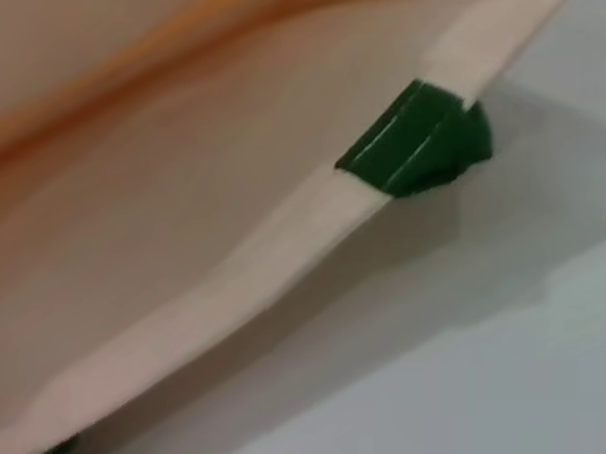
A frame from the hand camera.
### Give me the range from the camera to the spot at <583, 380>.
about 9.5 inches

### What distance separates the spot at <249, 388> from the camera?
about 10.6 inches

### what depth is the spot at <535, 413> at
about 9.3 inches

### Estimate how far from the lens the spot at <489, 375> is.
about 9.9 inches

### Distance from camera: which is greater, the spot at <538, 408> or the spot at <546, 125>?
the spot at <546, 125>

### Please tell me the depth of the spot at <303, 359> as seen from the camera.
about 10.7 inches

